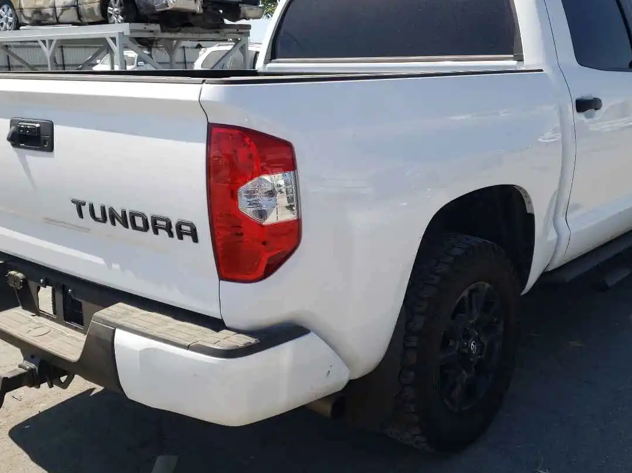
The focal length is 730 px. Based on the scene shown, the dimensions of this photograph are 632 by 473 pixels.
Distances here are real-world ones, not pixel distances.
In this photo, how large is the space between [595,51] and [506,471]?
218cm

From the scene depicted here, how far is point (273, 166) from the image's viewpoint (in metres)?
2.05

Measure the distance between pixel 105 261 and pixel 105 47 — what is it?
880cm

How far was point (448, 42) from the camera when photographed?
3623mm

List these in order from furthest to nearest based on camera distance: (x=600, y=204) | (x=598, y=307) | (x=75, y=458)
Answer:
(x=598, y=307)
(x=600, y=204)
(x=75, y=458)

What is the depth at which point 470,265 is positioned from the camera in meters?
2.74

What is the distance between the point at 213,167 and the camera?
204cm

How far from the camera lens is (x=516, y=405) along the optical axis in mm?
3396

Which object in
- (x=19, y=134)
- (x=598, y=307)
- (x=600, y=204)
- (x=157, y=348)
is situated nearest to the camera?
(x=157, y=348)

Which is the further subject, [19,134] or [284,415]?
[284,415]

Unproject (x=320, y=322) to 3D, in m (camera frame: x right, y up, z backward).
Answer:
(0.02, -0.26, -2.25)

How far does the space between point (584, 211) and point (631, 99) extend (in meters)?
0.77

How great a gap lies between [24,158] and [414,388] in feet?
5.29

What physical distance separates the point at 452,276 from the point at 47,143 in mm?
1489

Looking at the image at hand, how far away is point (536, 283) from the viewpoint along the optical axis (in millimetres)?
3544

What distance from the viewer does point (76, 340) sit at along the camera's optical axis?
2535 mm

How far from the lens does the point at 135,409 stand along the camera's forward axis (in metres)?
3.48

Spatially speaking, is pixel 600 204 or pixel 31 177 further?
pixel 600 204

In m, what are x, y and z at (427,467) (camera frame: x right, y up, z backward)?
(0.45, -0.92, -2.94)

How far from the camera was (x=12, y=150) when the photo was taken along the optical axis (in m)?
2.67

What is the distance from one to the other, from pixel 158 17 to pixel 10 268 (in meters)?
8.09

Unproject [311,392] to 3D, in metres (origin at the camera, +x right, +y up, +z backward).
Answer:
(-0.01, -0.48, -2.24)
